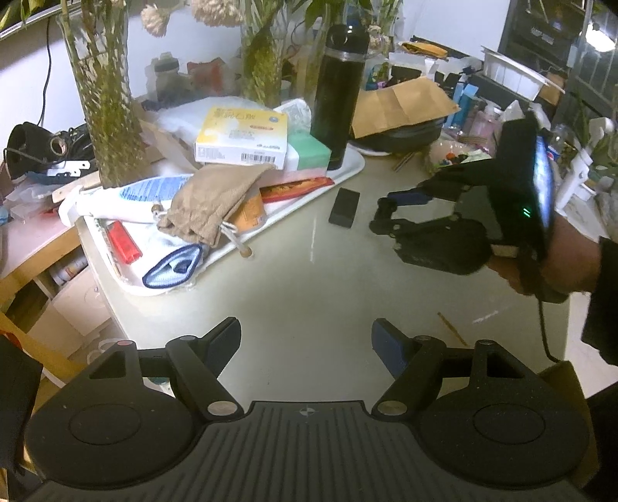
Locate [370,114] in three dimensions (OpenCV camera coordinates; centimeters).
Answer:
(11.2, -24.8, 44.8)

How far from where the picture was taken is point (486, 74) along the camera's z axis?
26.05 inches

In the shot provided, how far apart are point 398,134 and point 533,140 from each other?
35.7cm

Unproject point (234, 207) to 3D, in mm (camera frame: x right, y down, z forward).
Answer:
(-71, -49, 275)

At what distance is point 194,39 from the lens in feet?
2.031

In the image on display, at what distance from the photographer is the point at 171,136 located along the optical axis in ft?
1.067

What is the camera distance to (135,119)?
311 millimetres

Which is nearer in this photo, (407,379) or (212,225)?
(407,379)

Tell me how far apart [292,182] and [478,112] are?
23.29 inches

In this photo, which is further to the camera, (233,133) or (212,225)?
(233,133)

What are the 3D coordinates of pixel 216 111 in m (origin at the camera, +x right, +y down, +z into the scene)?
(-0.124, -0.200, 0.344)

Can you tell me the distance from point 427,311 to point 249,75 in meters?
0.439

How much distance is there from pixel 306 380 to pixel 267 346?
49mm

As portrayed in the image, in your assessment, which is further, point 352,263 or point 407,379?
point 352,263

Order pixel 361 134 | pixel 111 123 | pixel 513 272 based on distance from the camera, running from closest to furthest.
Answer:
pixel 513 272 → pixel 111 123 → pixel 361 134

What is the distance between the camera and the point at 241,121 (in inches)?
13.41

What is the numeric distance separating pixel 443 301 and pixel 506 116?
63.6cm

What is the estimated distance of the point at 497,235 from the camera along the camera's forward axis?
0.185 m

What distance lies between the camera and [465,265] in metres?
0.203

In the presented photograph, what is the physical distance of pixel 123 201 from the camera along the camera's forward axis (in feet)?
0.996

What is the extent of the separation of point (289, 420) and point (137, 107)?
0.463 m

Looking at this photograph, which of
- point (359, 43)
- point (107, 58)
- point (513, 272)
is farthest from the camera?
point (359, 43)

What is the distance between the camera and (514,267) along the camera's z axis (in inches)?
7.40
